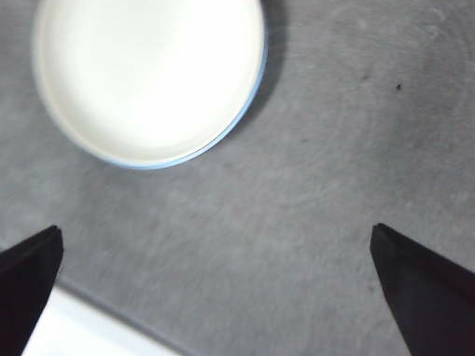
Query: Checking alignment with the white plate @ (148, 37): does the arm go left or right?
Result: For the white plate @ (148, 37), it's left.
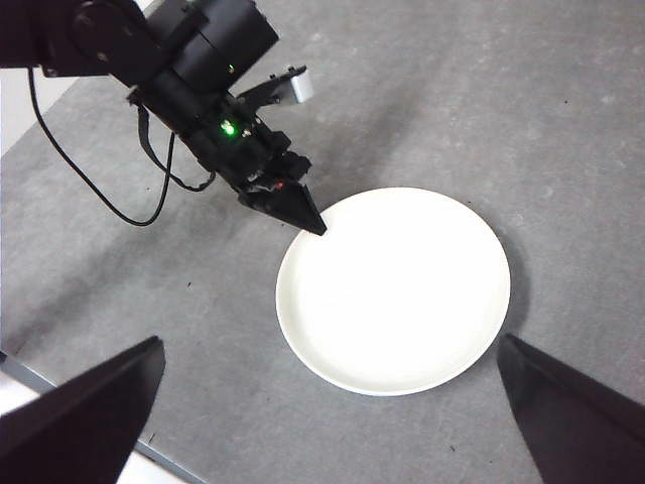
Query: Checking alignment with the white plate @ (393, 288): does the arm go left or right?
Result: For the white plate @ (393, 288), it's right.
